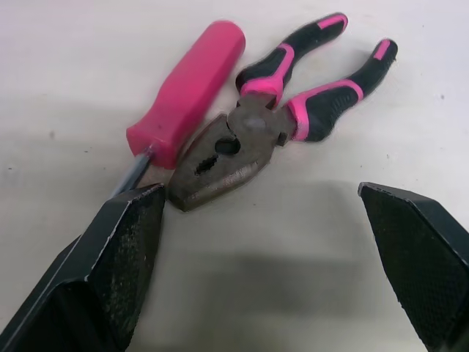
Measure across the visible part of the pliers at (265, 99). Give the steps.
Actual span ≈ 3.8 cm
Edges: (243, 69), (296, 140)
Span in the image = √((296 - 243)² + (140 - 69)²) = 89 px
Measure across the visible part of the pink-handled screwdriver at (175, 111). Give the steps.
Actual span ≈ 1.9 cm
Edges: (155, 100), (198, 125)
Span in the image = √((198 - 155)² + (125 - 100)²) = 50 px
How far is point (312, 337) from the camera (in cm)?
8.4
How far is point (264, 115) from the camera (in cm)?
10.8
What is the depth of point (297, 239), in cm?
10.1
